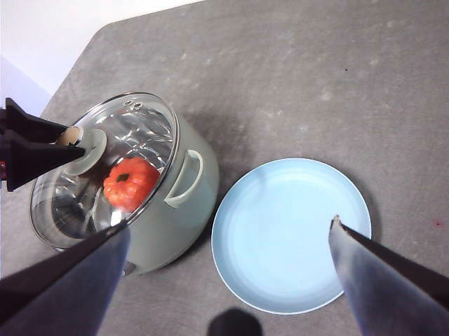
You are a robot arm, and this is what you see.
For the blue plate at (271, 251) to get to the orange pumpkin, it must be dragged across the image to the left.
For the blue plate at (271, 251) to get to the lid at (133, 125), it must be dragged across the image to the left.
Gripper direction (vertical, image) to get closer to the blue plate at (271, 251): down.
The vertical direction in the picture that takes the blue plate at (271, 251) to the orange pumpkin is up.
